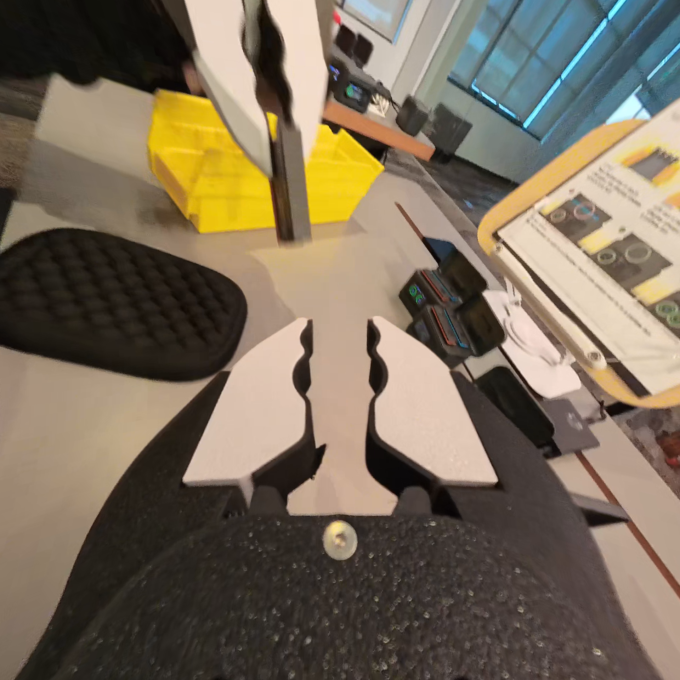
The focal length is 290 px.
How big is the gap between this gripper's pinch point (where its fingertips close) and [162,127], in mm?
341

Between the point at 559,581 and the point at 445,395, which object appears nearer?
the point at 559,581

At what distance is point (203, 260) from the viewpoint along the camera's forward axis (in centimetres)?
31.9

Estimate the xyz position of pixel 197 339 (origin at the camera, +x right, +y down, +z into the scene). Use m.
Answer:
(-0.119, 0.000, 0.239)

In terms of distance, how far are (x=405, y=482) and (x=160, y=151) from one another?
41.5 cm

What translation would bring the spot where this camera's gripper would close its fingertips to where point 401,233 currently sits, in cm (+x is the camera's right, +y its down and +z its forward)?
(12.5, -20.7, 43.3)

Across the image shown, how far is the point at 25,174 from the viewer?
0.944ft

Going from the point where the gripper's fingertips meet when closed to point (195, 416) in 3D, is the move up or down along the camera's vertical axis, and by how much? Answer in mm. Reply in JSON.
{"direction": "down", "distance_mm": 29}

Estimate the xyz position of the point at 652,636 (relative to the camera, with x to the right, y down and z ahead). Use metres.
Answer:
(0.300, 0.284, 0.274)

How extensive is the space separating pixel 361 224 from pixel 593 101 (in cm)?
661.6

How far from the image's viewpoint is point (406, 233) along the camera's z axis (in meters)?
0.586

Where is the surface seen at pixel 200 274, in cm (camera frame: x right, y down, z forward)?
(-13.8, -6.4, 28.2)

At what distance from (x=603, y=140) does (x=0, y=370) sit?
68.7 centimetres

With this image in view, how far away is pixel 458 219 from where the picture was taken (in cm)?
304.2

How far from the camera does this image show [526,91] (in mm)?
4233

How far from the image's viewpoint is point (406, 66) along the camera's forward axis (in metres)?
3.500

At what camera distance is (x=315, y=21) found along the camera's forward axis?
0.490 ft

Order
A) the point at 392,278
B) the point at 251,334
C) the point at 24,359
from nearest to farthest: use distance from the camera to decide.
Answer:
the point at 24,359 < the point at 251,334 < the point at 392,278

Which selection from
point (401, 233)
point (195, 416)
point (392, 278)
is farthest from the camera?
point (401, 233)

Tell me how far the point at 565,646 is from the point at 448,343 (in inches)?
12.02

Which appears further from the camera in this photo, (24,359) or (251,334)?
(251,334)

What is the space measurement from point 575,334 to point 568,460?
0.550ft

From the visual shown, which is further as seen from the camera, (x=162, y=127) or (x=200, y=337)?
(x=162, y=127)

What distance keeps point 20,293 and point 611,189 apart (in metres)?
0.632

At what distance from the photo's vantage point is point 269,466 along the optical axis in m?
0.065

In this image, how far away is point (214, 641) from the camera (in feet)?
0.128

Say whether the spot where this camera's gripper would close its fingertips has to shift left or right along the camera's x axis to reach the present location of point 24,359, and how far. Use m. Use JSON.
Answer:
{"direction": "left", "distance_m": 0.219}
